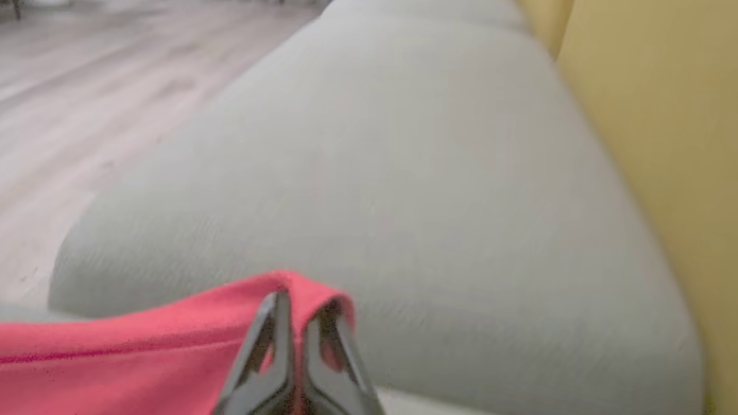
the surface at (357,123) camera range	0.628 metres
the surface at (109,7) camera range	2.955 metres
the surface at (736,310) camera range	0.436 metres
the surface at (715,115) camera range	0.555 metres
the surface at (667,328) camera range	0.415 metres
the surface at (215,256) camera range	0.410 metres
